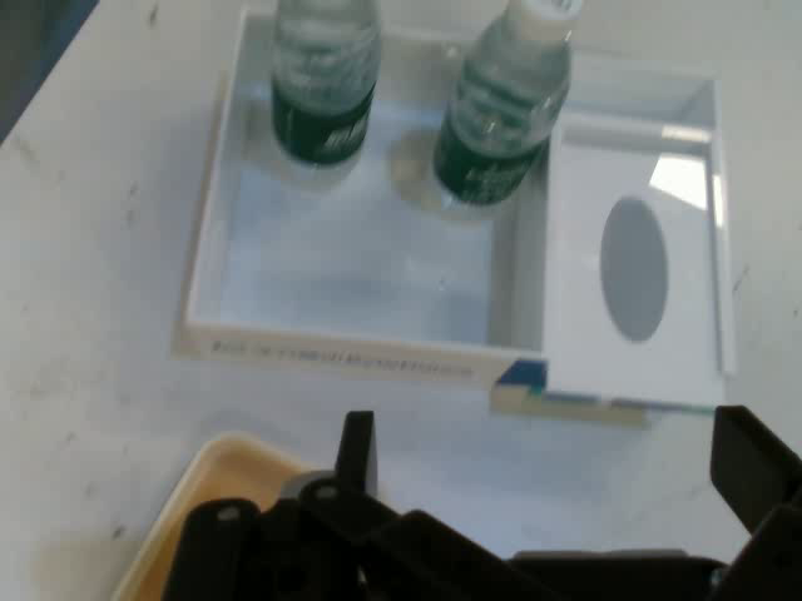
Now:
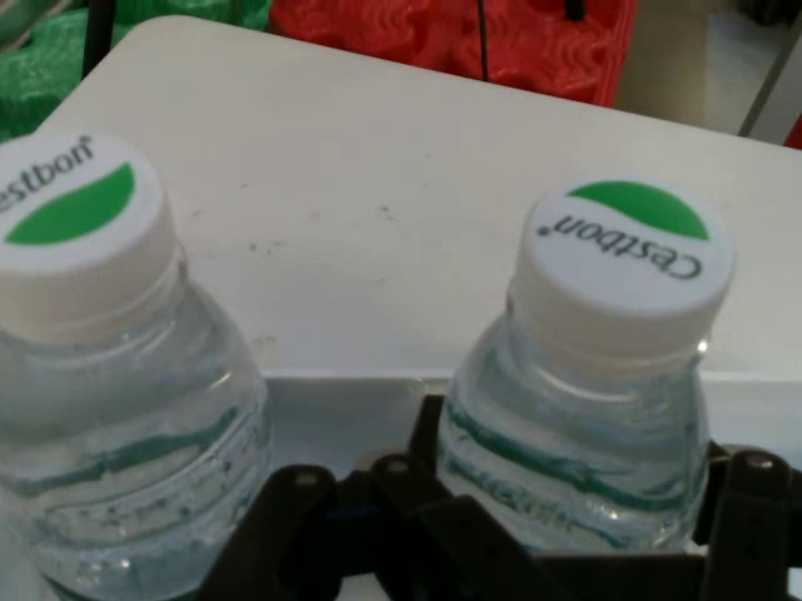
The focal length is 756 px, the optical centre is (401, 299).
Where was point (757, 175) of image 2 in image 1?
out of view
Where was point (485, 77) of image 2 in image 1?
out of view
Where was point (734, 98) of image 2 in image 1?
out of view
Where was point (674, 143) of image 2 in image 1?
out of view
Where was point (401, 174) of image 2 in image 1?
out of view
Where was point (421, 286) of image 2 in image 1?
out of view
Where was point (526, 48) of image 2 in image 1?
out of view
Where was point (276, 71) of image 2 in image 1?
out of view
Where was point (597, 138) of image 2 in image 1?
out of view
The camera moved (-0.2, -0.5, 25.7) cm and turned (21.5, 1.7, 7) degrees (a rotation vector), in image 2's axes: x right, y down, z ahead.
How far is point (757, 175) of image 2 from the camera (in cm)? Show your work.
Match in image 1: out of view, so can't triangulate
Depth by eye ~ 43.8 cm
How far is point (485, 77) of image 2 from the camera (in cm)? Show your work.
Match in image 1: out of view, so can't triangulate
Depth by eye ~ 53.2 cm
